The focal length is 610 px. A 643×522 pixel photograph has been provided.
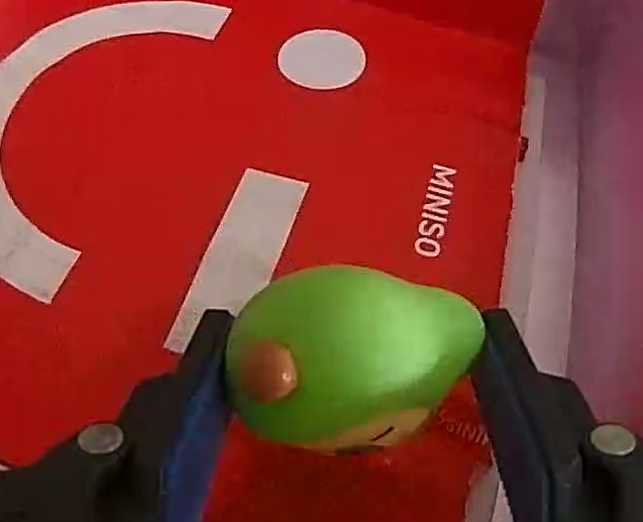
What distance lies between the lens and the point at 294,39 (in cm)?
21.6

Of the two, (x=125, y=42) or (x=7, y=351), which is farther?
(x=125, y=42)

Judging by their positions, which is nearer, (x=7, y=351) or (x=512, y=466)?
(x=512, y=466)

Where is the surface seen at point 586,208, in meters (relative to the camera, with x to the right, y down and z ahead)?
(0.084, -0.015, 0.181)

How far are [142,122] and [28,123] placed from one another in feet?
0.136

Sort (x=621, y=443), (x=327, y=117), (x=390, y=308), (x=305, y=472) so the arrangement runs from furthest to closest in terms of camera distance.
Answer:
(x=327, y=117) > (x=305, y=472) > (x=390, y=308) > (x=621, y=443)

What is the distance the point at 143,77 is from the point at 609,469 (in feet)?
0.623

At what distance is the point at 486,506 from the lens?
0.140 meters

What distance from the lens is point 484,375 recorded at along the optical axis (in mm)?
103

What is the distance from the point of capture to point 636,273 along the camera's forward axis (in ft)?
0.443

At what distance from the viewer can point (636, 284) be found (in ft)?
0.438

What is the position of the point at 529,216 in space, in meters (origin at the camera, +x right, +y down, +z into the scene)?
(0.066, -0.013, 0.184)

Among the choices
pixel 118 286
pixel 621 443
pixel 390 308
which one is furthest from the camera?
pixel 118 286

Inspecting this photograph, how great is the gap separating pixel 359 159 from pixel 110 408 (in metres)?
0.106

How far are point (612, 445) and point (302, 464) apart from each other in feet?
0.278

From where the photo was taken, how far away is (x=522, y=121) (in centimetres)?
20.4

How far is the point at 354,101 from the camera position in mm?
203

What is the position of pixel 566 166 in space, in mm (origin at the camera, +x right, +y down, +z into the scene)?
(84, -31, 196)

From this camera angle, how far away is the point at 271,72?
0.208m

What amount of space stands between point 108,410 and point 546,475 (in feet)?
0.359

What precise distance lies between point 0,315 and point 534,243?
158 millimetres

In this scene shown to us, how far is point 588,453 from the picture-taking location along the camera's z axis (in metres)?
0.074

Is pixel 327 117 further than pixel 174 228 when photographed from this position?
Yes
